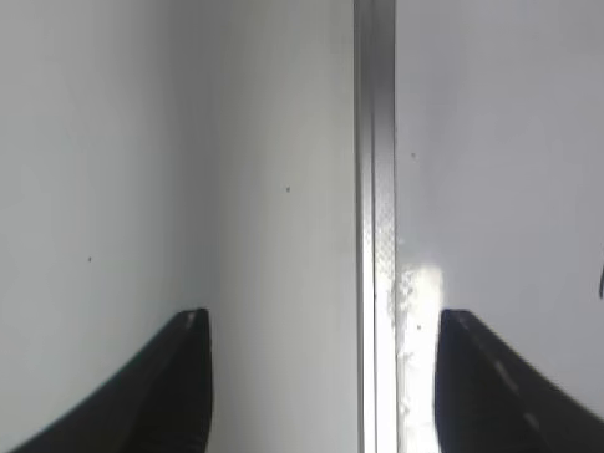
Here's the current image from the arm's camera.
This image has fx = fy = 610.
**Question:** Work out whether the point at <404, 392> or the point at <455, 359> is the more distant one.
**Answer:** the point at <404, 392>

